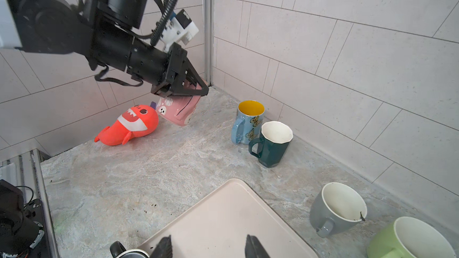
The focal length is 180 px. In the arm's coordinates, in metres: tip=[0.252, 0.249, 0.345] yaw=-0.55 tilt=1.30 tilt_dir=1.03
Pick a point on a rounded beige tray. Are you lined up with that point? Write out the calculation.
Rounded beige tray: at (209, 232)
Spot straight below the gripper: below the image
Gap right in the image: about 0.006 m
Gap up in the image: about 0.143 m
Image right, in the arm's axes = (cos(yaw), sin(yaw)) = (cos(-0.55), sin(-0.55)) = (0.853, -0.523)
Image up, in the arm's axes = (-sin(yaw), cos(yaw)) = (0.523, 0.853)
Move = gap right * image right + gap up * image up = 0.006 * (0.853, -0.523) + 0.143 * (0.523, 0.853) = (0.080, 0.119) m
New position = tip + move = (0.252, 0.249) + (0.080, 0.119) = (0.332, 0.368) m
Length of the move = sqrt(0.080^2 + 0.119^2) = 0.143 m
Lined up (within 0.02 m)? 0.143 >= 0.02, so no
